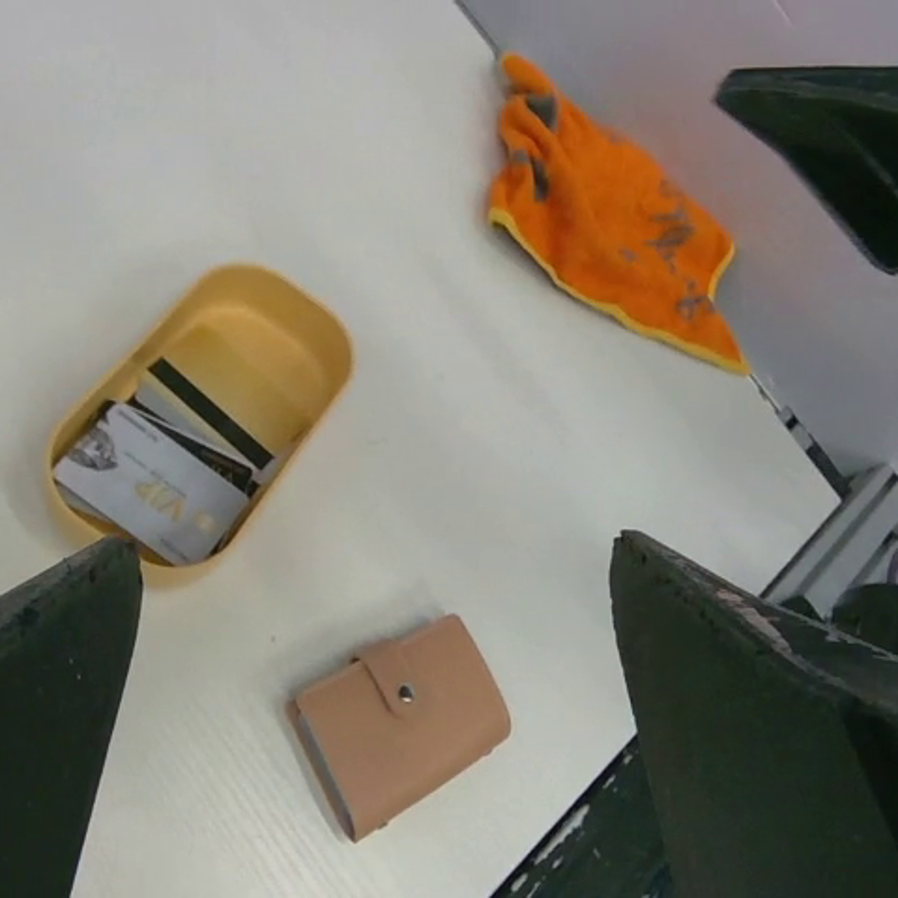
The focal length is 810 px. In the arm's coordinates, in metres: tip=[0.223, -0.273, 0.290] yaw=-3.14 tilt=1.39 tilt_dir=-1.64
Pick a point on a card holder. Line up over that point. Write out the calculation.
Card holder: at (401, 719)
Going straight down, the gripper lands at: (146, 755)
Error right in the image ≈ 0.122 m
Error up in the image ≈ 0.021 m
Image right, in the arm's axes = (cos(yaw), sin(yaw)) = (cos(-3.14), sin(-3.14)) = (-1.000, -0.002)
Image up, in the arm's axes = (-sin(yaw), cos(yaw)) = (0.002, -1.000)
Move = error right × image right + error up × image up = 0.122 × (-1.000, -0.002) + 0.021 × (0.002, -1.000) = (-0.122, -0.021) m
Goal = tip + move = (0.223, -0.273) + (-0.122, -0.021) = (0.101, -0.294) m
Length of the move = √((-0.122)² + (-0.021)²) = 0.124 m
Lined up before the move (within 0.02 m)? 0.124 ≥ 0.02, so no
